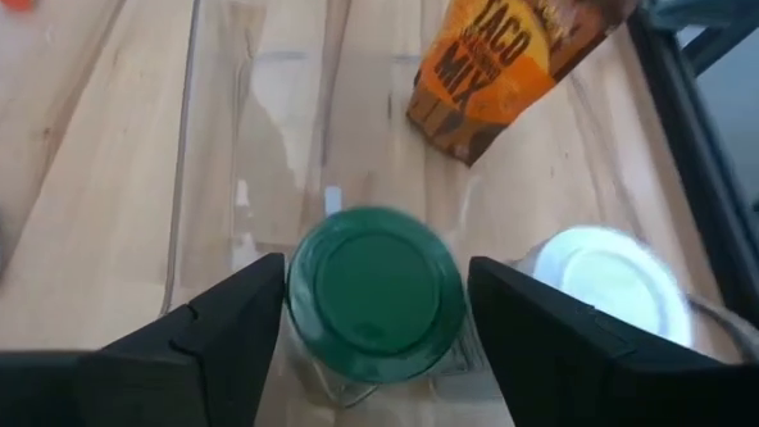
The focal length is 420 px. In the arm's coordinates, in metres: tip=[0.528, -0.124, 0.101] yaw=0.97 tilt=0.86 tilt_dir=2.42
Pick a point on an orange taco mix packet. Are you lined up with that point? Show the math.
Orange taco mix packet: pixel (522, 42)
Spot straight below the gripper: (385, 269)
Gap right in the image: about 0.073 m
Gap up in the image: about 0.115 m
Image right, in the arm's axes = (cos(yaw), sin(yaw)) = (cos(0.97), sin(0.97)) = (0.565, 0.825)
Image up, in the arm's axes = (-sin(yaw), cos(yaw)) = (-0.825, 0.565)
Move = gap right * image right + gap up * image up = 0.073 * (0.565, 0.825) + 0.115 * (-0.825, 0.565) = (-0.054, 0.125) m
Target = tip + move = (0.528, -0.124) + (-0.054, 0.125) = (0.474, 0.001) m
Distance to move = sqrt((-0.054)^2 + 0.125^2) = 0.136 m
Lined up (within 0.02 m)? 0.136 >= 0.02, so no
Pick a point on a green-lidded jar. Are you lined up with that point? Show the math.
Green-lidded jar: pixel (375, 291)
Spot straight below the gripper: (385, 269)
Gap right in the image: about -0.005 m
Gap up in the image: about -0.008 m
Image right, in the arm's axes = (cos(yaw), sin(yaw)) = (cos(0.97), sin(0.97)) = (0.565, 0.825)
Image up, in the arm's axes = (-sin(yaw), cos(yaw)) = (-0.825, 0.565)
Move = gap right * image right + gap up * image up = -0.005 * (0.565, 0.825) + (-0.008) * (-0.825, 0.565) = (0.004, -0.009) m
Target = tip + move = (0.528, -0.124) + (0.004, -0.009) = (0.532, -0.133) m
Distance to move = sqrt(0.004^2 + (-0.009)^2) = 0.010 m
Lined up (within 0.02 m)? 0.010 < 0.02, so yes
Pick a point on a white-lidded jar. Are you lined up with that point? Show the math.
White-lidded jar: pixel (612, 285)
Spot straight below the gripper: (385, 269)
Gap right in the image: about 0.064 m
Gap up in the image: about -0.003 m
Image right, in the arm's axes = (cos(yaw), sin(yaw)) = (cos(0.97), sin(0.97)) = (0.565, 0.825)
Image up, in the arm's axes = (-sin(yaw), cos(yaw)) = (-0.825, 0.565)
Move = gap right * image right + gap up * image up = 0.064 * (0.565, 0.825) + (-0.003) * (-0.825, 0.565) = (0.039, 0.051) m
Target = tip + move = (0.528, -0.124) + (0.039, 0.051) = (0.567, -0.073) m
Distance to move = sqrt(0.039^2 + 0.051^2) = 0.064 m
Lined up (within 0.02 m)? 0.064 >= 0.02, so no
